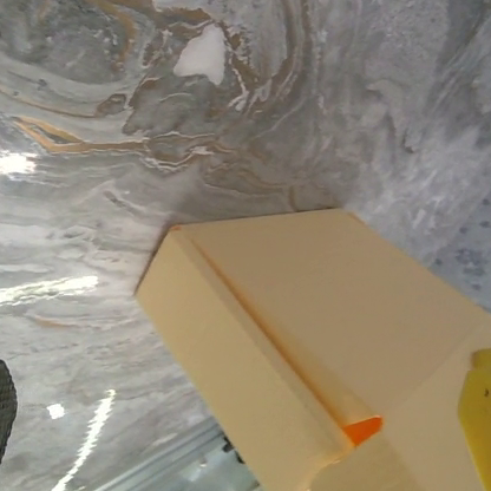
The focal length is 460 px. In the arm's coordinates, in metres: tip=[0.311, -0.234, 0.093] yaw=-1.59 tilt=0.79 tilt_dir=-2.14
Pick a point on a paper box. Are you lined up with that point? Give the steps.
Paper box: at (314, 314)
Going straight down, the gripper lands at: (49, 184)
Gap right in the picture ≈ 0.064 m
Gap up in the picture ≈ -0.069 m
Picture right, in the arm's axes = (cos(yaw), sin(yaw)) = (cos(-1.59), sin(-1.59)) = (-0.019, -1.000)
Picture up, in the arm's axes = (-sin(yaw), cos(yaw)) = (1.000, -0.019)
Move = gap right · picture right + gap up · picture up = 0.064 · (-0.019, -1.000) + (-0.069) · (1.000, -0.019) = (-0.070, -0.063) m
Goal = tip + move = (0.311, -0.234) + (-0.070, -0.063) = (0.241, -0.297) m
Distance to move = √((-0.070)² + (-0.063)²) = 0.094 m
Lined up (within 0.02 m)? 0.094 ≥ 0.02, so no
